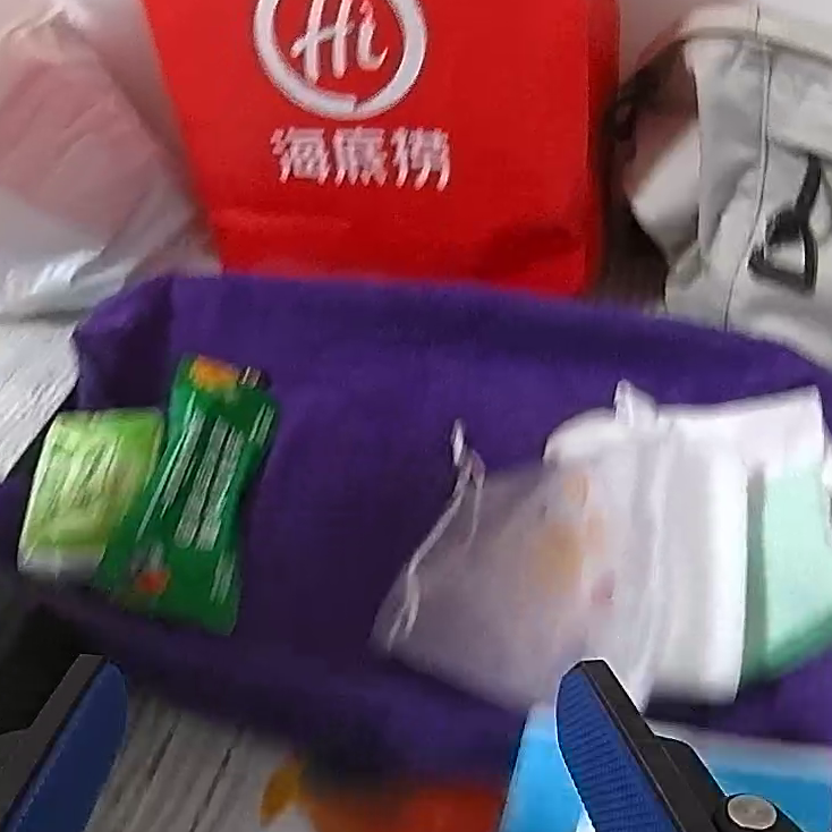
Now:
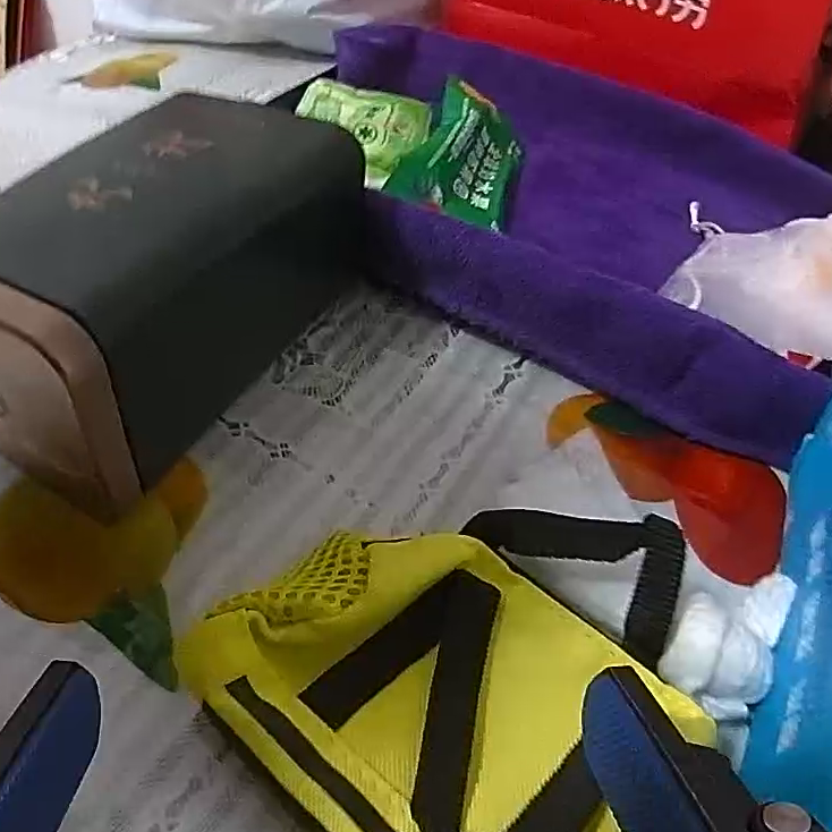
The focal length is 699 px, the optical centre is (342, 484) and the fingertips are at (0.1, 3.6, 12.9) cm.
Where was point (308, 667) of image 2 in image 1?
out of view
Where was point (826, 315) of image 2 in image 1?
[554, 614]
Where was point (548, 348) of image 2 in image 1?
[259, 720]
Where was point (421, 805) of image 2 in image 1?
out of view
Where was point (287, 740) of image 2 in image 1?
out of view
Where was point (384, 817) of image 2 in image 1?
out of view
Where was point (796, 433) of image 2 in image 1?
[507, 765]
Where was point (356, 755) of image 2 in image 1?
out of view
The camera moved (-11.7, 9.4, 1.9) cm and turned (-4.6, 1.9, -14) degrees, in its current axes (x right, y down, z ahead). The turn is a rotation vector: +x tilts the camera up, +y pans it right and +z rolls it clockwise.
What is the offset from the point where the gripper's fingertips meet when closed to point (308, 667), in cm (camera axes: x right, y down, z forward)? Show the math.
Same point in image 1: out of view, so can't triangulate
Depth: about 13.6 cm
Right of the camera = (x - centre x) * depth / focal length = (308 - 342) * 13.6 / 699 = -0.7 cm
Down from the camera = (y - centre y) * depth / focal length = (667 - 484) * 13.6 / 699 = 3.6 cm
From the fingertips = (right, down, depth) - fingertips = (-0.7, 3.6, 13.6) - (0.1, 3.6, 12.9) = (-0.8, 0.0, 0.7) cm
Would closing now pinch that exact spot? maybe
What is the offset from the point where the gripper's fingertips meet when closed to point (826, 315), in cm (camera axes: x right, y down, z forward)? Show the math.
Same point in image 1: (554, 614)
Lens distortion: too large to triangulate
Depth: about 19.2 cm
Right of the camera: about 16.6 cm
Down from the camera: about -5.8 cm
From the fingertips = (right, down, depth) - fingertips = (16.6, -5.8, 19.2) - (0.1, 3.6, 12.9) = (16.5, -9.4, 6.3) cm
Would closing now pinch that exact spot? no
